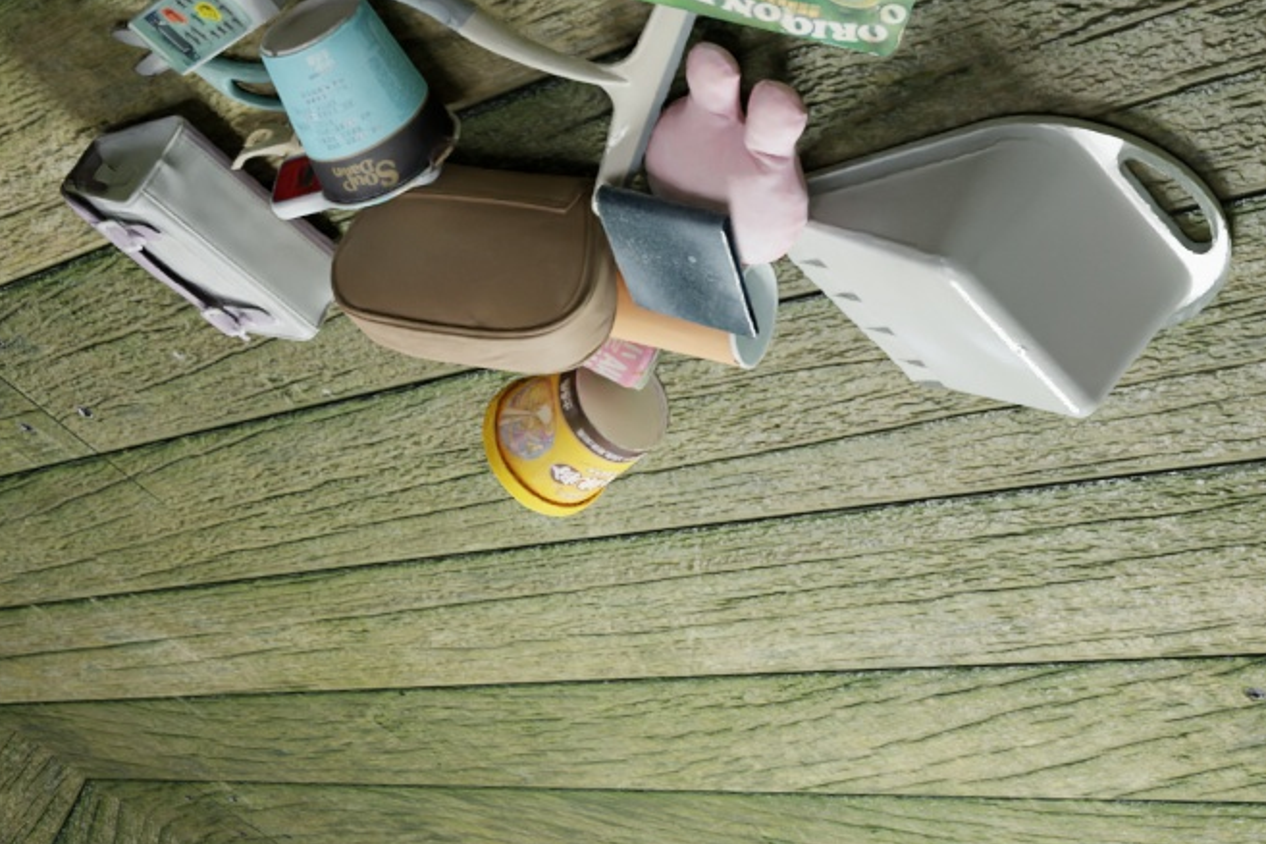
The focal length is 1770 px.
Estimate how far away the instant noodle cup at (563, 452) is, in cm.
141.5
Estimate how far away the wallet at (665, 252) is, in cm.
117.6
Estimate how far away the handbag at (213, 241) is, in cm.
140.9
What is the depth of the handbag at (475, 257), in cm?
126.0
